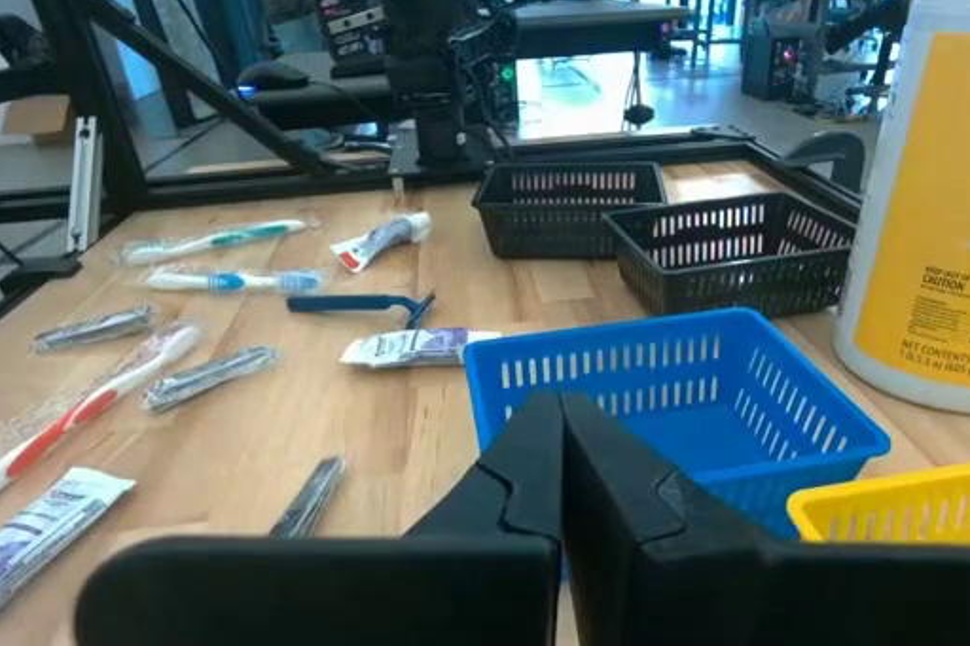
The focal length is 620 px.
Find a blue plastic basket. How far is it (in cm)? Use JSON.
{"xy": [703, 379], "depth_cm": 32.7}
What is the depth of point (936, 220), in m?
0.292
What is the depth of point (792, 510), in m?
0.201
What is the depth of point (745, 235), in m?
0.486
